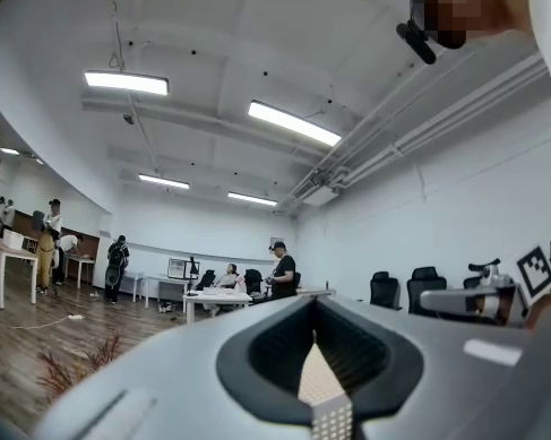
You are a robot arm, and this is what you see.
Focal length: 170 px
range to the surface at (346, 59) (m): 1.6
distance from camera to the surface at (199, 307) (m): 4.1
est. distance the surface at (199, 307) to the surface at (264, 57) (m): 5.2
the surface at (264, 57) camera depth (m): 1.7
